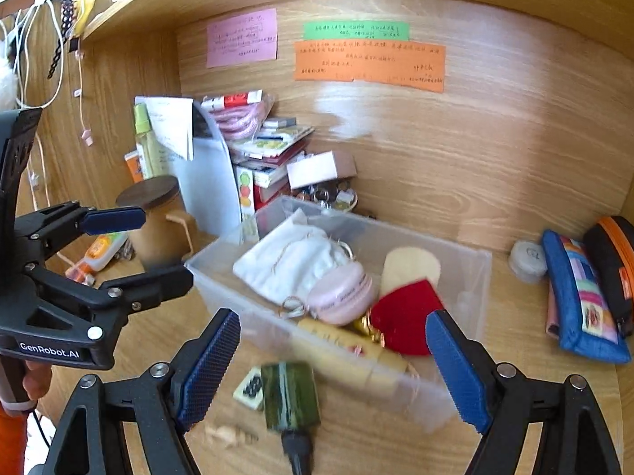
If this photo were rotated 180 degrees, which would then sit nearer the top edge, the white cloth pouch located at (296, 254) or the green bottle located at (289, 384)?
the green bottle
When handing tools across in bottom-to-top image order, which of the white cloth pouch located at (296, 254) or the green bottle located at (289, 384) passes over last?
the white cloth pouch
